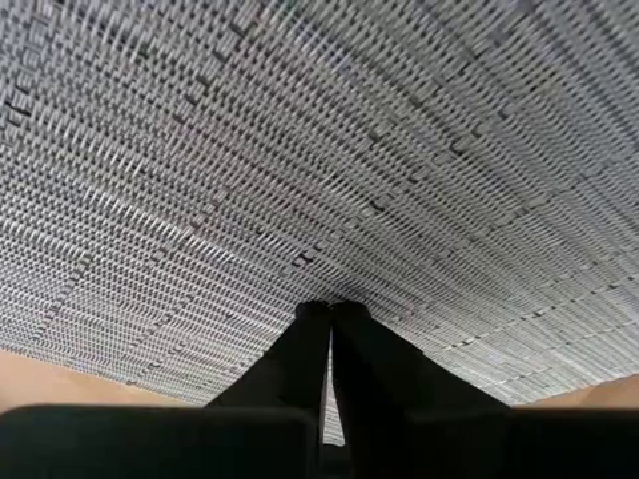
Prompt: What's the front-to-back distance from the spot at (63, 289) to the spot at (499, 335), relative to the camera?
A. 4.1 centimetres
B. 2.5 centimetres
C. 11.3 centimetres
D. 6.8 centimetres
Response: B

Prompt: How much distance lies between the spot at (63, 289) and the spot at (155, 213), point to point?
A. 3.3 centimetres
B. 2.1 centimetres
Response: A

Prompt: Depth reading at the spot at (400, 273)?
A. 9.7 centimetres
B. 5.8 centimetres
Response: A

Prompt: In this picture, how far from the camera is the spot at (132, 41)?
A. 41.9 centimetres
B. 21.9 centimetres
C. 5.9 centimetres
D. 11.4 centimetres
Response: C

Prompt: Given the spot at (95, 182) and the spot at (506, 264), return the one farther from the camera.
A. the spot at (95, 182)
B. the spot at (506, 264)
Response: B

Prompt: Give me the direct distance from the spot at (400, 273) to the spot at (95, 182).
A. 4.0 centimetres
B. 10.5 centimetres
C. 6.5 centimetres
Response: C

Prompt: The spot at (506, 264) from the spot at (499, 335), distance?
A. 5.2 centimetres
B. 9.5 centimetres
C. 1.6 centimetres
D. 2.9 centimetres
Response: D

